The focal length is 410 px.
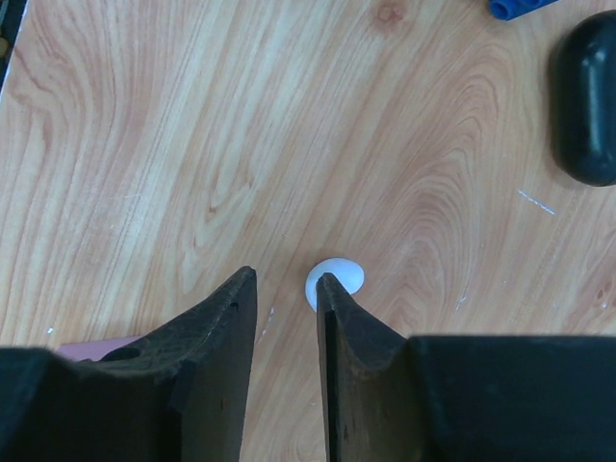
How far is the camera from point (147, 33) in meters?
0.142

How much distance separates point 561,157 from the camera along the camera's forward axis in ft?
0.565

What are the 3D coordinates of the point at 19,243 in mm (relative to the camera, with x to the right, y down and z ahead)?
(-106, 4, 149)

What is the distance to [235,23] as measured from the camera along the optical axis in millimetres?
146

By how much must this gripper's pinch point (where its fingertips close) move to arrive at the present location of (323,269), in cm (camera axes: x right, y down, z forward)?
(1.5, -0.1, 2.0)

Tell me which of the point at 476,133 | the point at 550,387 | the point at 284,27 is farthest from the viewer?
the point at 476,133

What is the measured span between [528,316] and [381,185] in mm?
100

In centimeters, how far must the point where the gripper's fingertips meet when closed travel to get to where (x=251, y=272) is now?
1.7

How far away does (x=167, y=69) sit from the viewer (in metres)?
0.145

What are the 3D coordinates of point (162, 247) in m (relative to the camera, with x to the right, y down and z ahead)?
(-0.056, 0.007, 0.159)

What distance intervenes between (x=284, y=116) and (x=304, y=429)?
0.453 feet

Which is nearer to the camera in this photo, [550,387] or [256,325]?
[550,387]

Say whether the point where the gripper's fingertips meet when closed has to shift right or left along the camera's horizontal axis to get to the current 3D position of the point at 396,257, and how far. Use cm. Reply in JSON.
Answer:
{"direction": "right", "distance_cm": 4.6}

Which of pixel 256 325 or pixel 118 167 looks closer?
pixel 118 167

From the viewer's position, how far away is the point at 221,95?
151 millimetres

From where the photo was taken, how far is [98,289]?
15.8 cm

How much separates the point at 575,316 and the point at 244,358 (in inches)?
6.63

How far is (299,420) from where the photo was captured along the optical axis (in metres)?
0.187

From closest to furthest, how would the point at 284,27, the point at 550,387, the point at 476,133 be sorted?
the point at 550,387, the point at 284,27, the point at 476,133

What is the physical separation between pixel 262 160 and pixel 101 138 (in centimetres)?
5.8

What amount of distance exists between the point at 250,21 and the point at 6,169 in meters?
0.101

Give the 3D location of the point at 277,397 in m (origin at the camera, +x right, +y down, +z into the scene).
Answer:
(-0.013, 0.074, 0.183)

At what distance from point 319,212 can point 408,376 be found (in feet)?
0.432

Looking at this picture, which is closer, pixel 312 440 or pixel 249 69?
pixel 249 69

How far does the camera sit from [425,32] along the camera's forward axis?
15.9 centimetres

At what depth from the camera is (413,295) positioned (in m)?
0.184

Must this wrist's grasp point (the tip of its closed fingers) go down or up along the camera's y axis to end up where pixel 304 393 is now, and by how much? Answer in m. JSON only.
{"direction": "down", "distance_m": 0.055}
